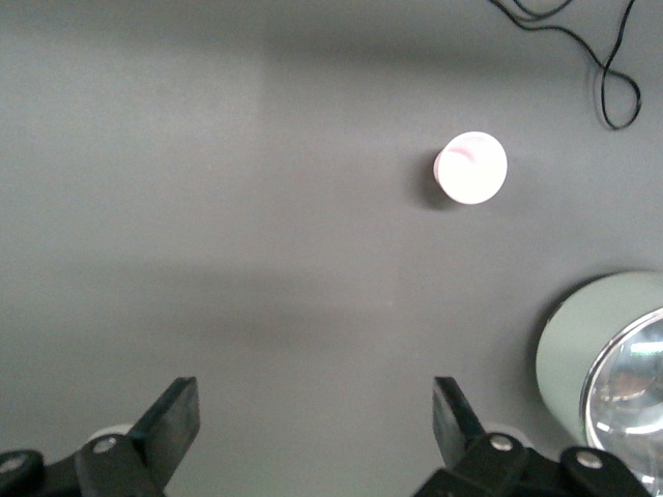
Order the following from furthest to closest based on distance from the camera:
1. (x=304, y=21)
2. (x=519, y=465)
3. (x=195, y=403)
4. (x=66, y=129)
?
(x=66, y=129), (x=304, y=21), (x=195, y=403), (x=519, y=465)

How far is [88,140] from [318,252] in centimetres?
34.7

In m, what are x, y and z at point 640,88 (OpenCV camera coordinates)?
(0.381, -0.201, 0.494)

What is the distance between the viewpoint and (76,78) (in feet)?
1.72

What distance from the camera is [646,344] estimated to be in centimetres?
49.7

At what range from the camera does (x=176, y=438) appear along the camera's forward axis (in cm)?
13.1

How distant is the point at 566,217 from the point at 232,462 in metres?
0.60

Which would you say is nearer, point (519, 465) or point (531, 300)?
point (519, 465)

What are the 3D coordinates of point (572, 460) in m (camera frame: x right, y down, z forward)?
(0.058, 0.052, 0.097)

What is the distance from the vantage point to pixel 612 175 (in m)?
0.51

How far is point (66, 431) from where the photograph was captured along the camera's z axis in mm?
623

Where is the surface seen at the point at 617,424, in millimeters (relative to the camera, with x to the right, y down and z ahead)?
(379, 232, 530)

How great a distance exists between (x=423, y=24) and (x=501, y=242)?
0.30m

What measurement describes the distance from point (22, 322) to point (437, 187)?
2.082 ft

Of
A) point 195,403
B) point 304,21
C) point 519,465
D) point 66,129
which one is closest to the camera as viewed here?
point 519,465

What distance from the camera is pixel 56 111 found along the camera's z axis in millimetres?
533

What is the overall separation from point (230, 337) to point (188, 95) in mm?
336

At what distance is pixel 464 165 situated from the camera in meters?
0.49

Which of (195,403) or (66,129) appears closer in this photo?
(195,403)

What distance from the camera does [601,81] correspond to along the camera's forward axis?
49.3 cm

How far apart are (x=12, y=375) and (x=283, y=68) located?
24.03 inches

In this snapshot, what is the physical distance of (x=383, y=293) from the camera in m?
0.56
